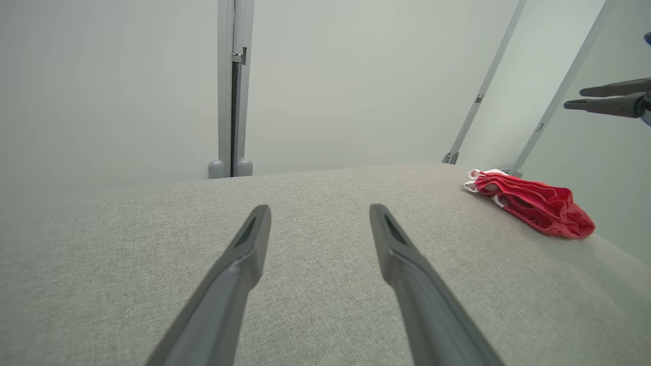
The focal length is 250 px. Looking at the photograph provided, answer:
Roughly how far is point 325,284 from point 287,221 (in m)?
0.08

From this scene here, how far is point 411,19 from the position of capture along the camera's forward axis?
0.70m

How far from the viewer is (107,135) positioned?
47.9 cm

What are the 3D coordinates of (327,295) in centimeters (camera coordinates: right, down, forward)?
(0.3, 8.8, 18.3)

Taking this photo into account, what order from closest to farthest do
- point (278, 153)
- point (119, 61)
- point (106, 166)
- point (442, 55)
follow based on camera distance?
point (119, 61) → point (106, 166) → point (278, 153) → point (442, 55)

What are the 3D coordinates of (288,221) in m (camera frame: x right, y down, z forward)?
(-0.035, 0.048, 0.255)

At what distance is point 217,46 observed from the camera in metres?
0.51

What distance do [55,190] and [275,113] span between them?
18.83 inches

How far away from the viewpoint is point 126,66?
0.44m

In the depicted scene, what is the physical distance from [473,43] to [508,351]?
3.282 feet

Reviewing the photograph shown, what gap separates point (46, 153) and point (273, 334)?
1.889ft

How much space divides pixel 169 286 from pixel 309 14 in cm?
59.3

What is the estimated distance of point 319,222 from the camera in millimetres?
262

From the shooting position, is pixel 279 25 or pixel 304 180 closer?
pixel 304 180

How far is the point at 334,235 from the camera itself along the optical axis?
0.25 metres

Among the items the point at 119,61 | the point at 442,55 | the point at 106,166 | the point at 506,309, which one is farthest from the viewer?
the point at 442,55

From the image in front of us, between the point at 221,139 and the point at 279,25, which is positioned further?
the point at 221,139

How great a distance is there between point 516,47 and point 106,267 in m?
1.31

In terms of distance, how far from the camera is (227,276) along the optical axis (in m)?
0.07

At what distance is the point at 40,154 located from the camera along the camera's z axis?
0.43 metres

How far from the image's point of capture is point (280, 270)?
0.640 feet

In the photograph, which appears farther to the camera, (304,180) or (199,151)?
(199,151)

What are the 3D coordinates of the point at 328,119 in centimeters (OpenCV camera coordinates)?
(1.4, -16.0, 73.2)
